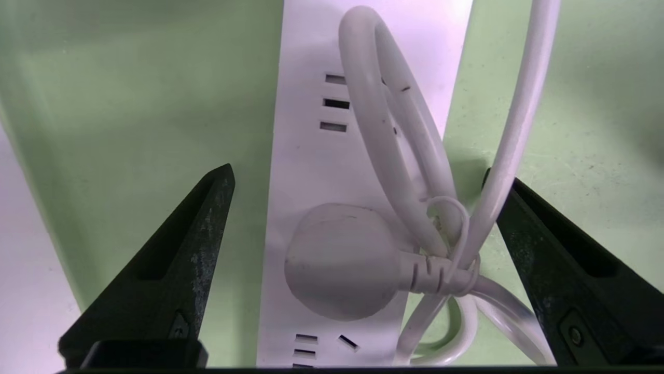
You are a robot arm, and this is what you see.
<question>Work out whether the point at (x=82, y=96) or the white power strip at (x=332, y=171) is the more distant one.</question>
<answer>Looks like the point at (x=82, y=96).</answer>
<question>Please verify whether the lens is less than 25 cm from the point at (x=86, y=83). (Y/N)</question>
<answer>Y.</answer>
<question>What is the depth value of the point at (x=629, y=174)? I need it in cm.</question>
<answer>The camera is 12.7 cm from the point at (x=629, y=174).</answer>
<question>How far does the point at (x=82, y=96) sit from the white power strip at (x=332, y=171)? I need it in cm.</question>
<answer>Close to 10.3 cm.</answer>
